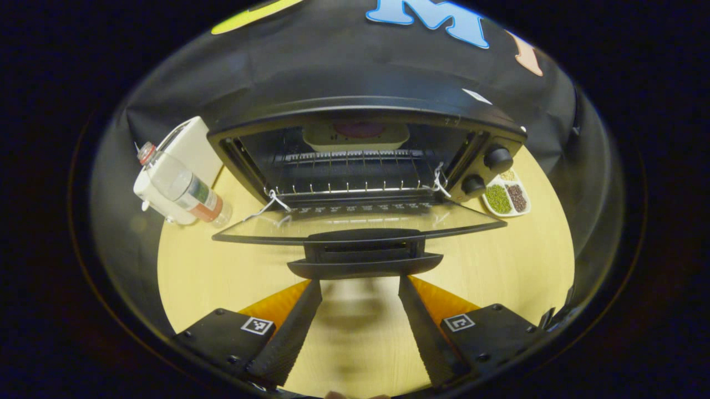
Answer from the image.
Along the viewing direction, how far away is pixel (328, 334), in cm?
17.2 cm.

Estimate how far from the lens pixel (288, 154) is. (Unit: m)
0.262 m.

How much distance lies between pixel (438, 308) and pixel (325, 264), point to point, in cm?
8.0 cm.

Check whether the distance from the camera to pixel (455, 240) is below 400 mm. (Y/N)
Y.

